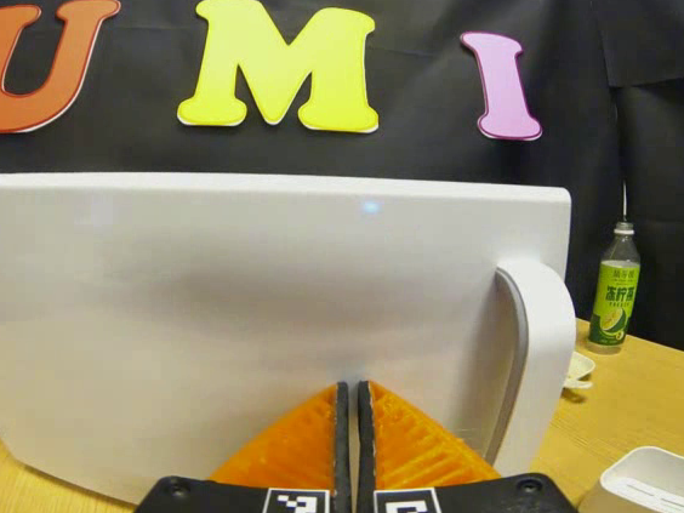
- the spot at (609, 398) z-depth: 324 mm
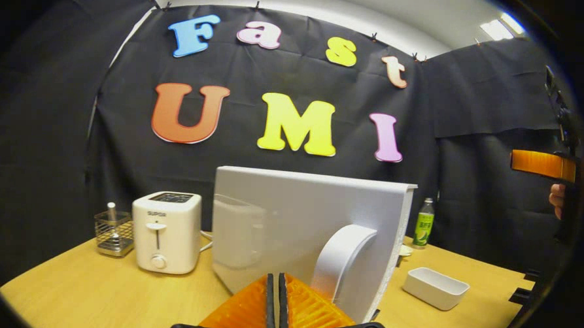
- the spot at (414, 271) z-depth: 318 mm
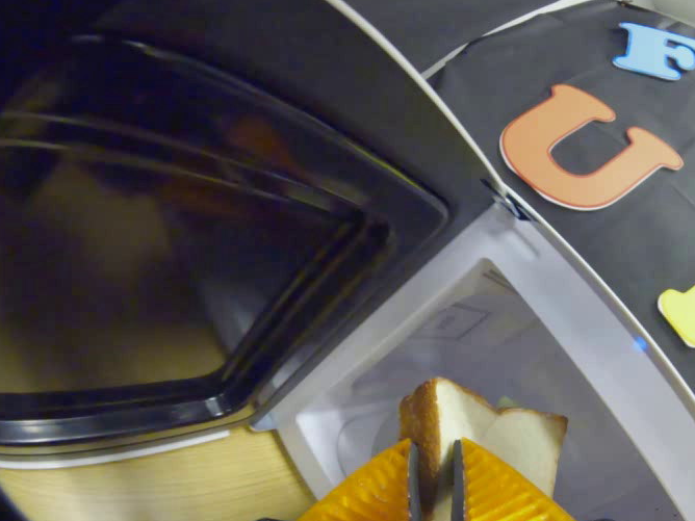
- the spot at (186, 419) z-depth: 149 mm
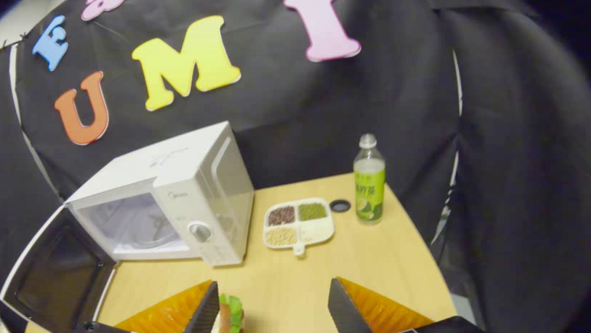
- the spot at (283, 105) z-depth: 639 mm
